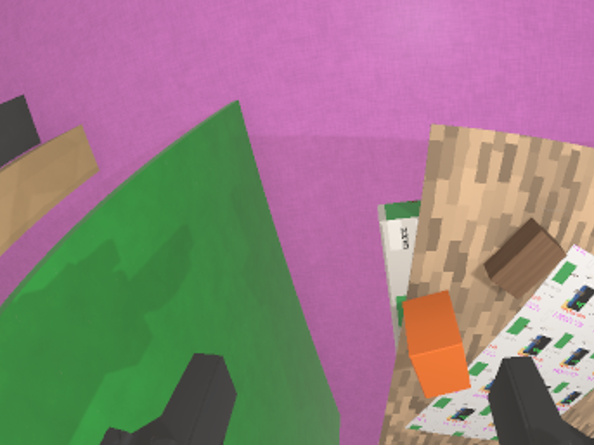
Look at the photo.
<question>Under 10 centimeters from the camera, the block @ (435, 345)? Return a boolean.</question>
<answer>False</answer>
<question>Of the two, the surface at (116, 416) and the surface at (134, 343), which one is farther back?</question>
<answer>The surface at (134, 343)</answer>
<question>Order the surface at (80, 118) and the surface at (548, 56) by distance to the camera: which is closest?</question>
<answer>The surface at (548, 56)</answer>
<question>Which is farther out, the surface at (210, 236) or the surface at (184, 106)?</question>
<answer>The surface at (184, 106)</answer>
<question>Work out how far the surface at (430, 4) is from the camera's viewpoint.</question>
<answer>77 centimeters</answer>
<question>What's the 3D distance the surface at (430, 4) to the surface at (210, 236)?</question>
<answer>76 centimeters</answer>
